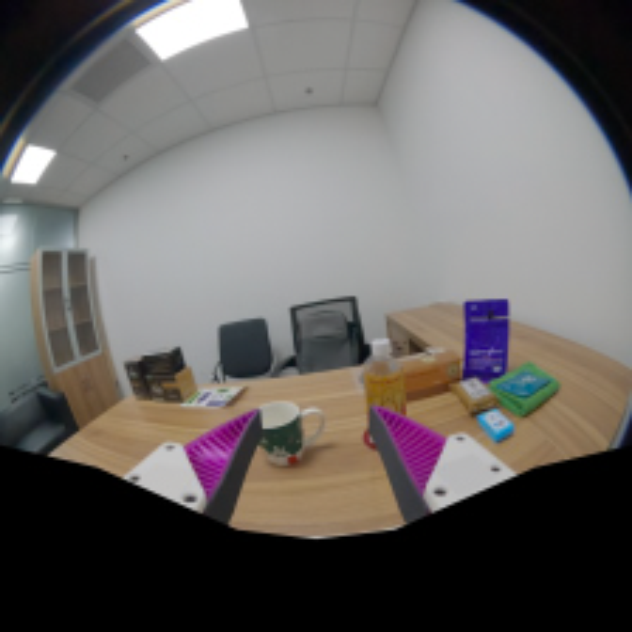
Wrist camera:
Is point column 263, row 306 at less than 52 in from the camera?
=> No.
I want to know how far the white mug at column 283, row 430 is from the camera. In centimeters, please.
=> 34.4 cm.
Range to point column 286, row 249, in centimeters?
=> 177.7 cm.
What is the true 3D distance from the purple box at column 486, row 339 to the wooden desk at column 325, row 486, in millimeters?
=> 464 mm.
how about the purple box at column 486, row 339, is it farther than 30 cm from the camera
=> Yes.
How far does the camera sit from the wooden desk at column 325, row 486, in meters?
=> 0.304 m.
